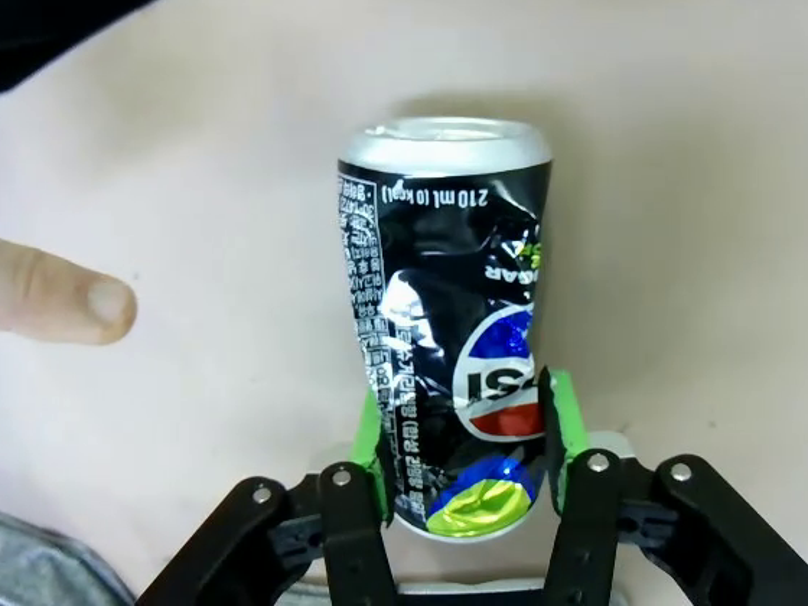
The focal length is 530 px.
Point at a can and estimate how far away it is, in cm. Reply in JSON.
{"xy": [443, 303], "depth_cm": 10.9}
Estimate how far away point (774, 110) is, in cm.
13.0
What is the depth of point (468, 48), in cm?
13.8
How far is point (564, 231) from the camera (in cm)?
15.4
